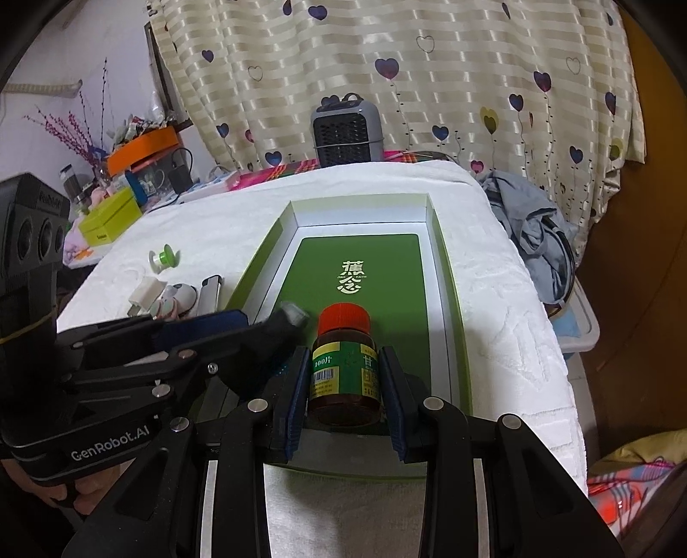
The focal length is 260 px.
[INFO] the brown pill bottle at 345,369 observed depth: 10cm
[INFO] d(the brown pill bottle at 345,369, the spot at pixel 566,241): 49cm
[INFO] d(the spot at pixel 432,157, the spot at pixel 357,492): 54cm
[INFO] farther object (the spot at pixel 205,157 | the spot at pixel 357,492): the spot at pixel 205,157
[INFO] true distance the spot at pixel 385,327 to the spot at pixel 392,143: 63cm
